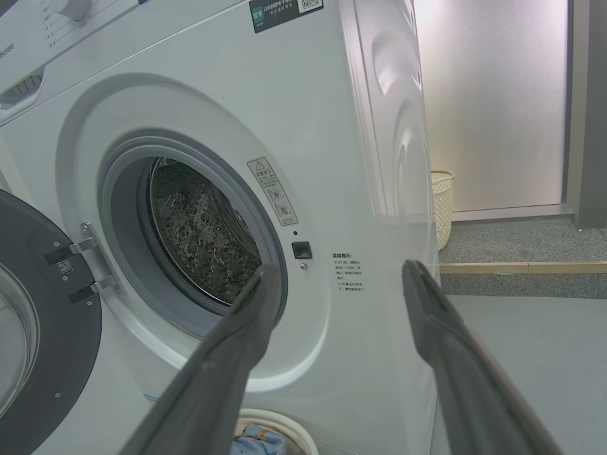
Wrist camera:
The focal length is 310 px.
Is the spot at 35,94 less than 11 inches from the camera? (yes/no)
no
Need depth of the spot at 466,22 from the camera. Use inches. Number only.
37.3
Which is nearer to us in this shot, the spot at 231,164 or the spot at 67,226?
spot at 231,164
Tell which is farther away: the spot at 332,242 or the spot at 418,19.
spot at 418,19
